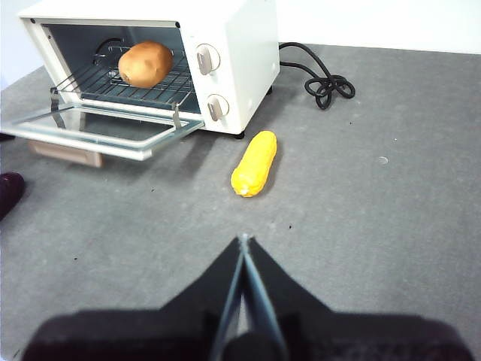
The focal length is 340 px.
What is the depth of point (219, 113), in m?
0.510
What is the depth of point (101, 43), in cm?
64.2
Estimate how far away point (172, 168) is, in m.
0.535
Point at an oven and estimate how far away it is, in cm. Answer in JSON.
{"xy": [233, 45], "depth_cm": 45.0}
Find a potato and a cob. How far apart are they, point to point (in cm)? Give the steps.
Potato: at (145, 64), depth ≈ 50.0 cm
Cob: at (255, 164), depth ≈ 46.5 cm
Offset in the image plane ≈ 21.9 cm
Depth offset = 50.0 − 46.5 = 3.5 cm
Distance = √(offset in the image plane² + depth offset²) = √(21.9² + 3.5²) = 22.2 cm
